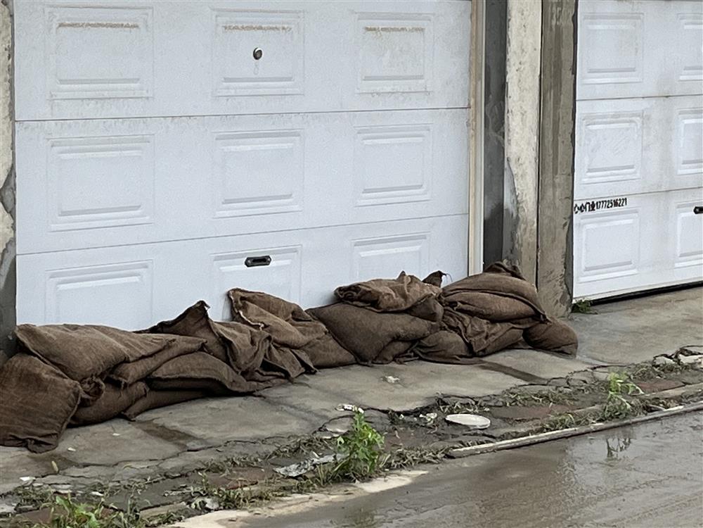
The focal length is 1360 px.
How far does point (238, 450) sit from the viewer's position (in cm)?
638

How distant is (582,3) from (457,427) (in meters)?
3.94

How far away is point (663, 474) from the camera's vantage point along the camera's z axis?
6215 millimetres

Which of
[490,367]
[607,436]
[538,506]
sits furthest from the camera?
[490,367]

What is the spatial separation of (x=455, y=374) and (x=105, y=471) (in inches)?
100

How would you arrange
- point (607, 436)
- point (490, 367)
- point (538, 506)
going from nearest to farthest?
point (538, 506), point (607, 436), point (490, 367)

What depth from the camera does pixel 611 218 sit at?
397 inches

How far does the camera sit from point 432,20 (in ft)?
29.2

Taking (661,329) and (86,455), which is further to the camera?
(661,329)

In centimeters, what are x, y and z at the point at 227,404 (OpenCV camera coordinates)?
(-66, 74, 716)

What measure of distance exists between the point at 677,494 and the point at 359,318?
2.72m

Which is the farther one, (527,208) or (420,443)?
(527,208)

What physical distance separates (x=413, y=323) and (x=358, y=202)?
36.9 inches

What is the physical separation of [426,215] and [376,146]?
24.6 inches

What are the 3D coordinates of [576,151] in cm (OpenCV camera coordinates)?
(163, -81, 979)

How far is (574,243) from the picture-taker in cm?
981

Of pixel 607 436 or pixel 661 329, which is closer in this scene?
pixel 607 436

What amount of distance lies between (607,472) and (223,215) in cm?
287

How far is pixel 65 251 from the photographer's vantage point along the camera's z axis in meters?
7.32

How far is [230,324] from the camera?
300 inches

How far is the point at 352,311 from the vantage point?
26.8ft

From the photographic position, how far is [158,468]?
20.0 ft

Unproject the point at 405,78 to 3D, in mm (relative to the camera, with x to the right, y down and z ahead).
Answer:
(353, -1202, 8805)
